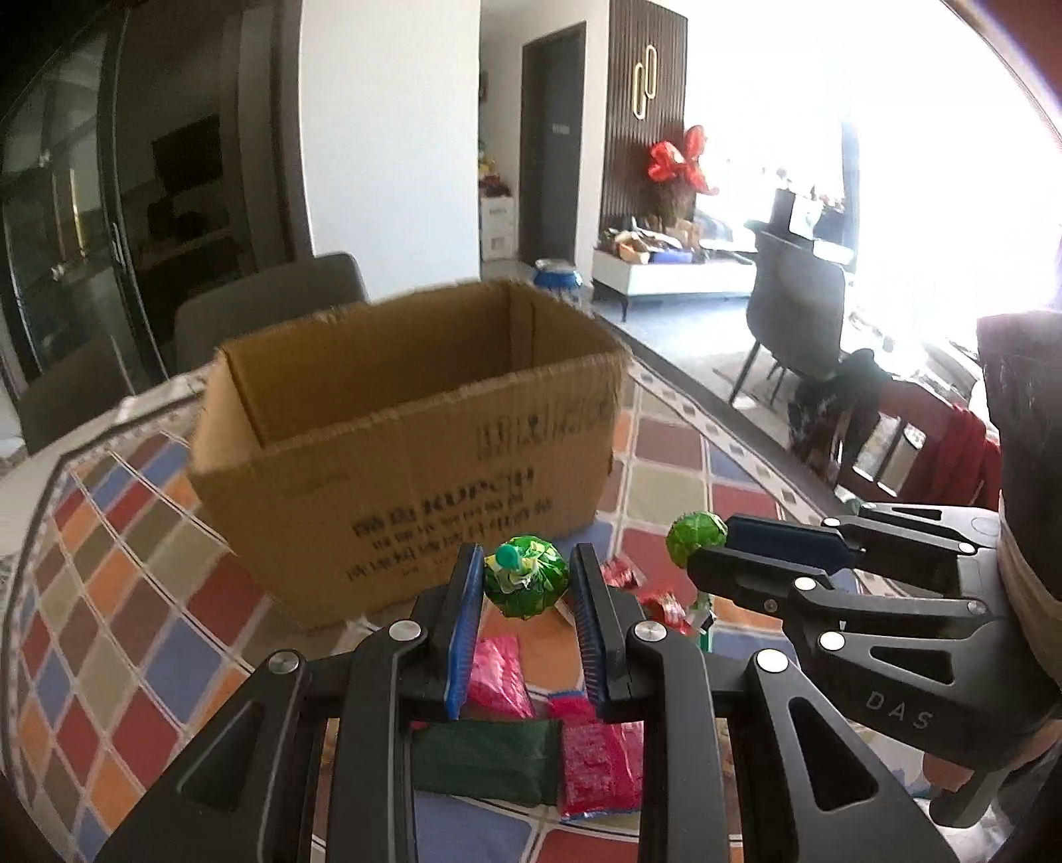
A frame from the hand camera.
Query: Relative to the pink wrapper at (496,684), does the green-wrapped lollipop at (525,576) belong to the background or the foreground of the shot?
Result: the foreground
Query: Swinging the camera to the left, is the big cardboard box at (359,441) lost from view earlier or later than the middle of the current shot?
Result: later
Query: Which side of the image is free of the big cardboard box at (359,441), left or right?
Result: right
